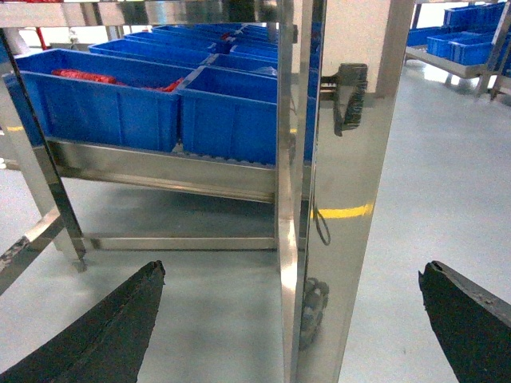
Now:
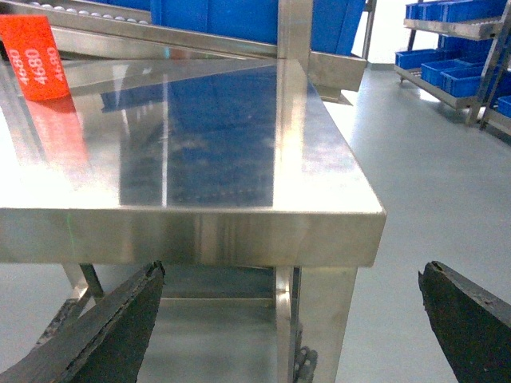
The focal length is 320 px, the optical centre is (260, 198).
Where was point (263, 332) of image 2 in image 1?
[263, 274]
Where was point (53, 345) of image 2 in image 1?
on the gripper
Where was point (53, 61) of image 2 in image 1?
out of view
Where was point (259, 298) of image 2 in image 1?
[258, 238]
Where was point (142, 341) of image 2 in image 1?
on the gripper
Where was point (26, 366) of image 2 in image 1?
on the gripper
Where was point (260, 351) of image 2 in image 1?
[260, 292]
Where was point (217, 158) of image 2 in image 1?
out of view
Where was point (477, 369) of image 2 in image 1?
on the gripper
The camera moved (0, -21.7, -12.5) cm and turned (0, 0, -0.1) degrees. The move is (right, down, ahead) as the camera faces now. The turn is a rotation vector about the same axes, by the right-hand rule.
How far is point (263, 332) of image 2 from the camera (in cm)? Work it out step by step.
In image 1: (263, 274)
Lens distortion: small
Corrected for the turn = (263, 274) rotated by (0, 0, 0.1) degrees = (263, 274)
Disparity in y = 274 − 332 = -58 px
Pixels from centre = 274 − 198 = 76 px
Depth = (focal length × move down − pixels from centre × move ahead) ÷ disparity = (320 × (-21.7) − 76 × (-12.5)) ÷ (-58) = (-6944 − (-950)) ÷ (-58) = -5994 ÷ (-58) = 103.3 cm
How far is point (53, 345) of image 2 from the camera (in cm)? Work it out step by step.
In image 1: it moves with the camera, so can't triangulate
Depth ≈ 6.8 cm
